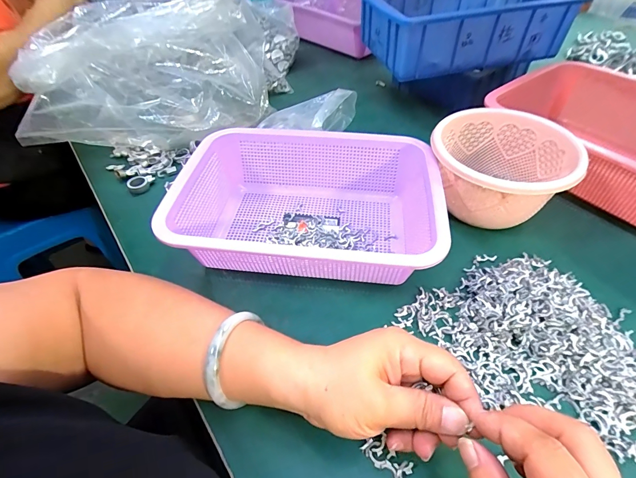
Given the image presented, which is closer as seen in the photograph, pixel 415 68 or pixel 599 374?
pixel 599 374

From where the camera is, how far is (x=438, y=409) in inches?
7.95

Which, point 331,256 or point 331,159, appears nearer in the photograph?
point 331,256

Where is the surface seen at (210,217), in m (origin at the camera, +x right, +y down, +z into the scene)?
(-0.124, -0.025, 0.394)

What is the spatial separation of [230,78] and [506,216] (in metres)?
0.430

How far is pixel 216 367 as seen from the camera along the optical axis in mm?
232

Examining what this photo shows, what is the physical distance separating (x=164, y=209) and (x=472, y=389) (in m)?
0.282

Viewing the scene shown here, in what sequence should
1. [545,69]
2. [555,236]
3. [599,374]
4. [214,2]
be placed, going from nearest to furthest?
1. [599,374]
2. [555,236]
3. [214,2]
4. [545,69]

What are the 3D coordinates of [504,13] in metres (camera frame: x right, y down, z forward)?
(0.260, -0.313, 0.475)

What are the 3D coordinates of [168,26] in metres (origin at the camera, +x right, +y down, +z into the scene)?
(-0.191, -0.271, 0.436)

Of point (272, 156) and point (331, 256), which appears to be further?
point (272, 156)

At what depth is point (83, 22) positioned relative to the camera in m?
0.405

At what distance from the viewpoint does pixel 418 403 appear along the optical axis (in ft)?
0.660

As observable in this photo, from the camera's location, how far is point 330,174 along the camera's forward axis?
0.433 metres

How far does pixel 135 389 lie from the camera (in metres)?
0.259

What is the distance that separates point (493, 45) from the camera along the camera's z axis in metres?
0.510

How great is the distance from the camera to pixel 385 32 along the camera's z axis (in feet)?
1.729

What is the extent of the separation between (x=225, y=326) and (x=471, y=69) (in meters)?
0.525

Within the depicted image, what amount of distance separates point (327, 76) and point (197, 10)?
0.329m

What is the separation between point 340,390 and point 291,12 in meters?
0.733

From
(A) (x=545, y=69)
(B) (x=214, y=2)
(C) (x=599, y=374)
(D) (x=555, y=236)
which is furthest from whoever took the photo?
(A) (x=545, y=69)

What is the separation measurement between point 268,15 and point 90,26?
0.380 metres

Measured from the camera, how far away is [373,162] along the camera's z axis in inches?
16.53
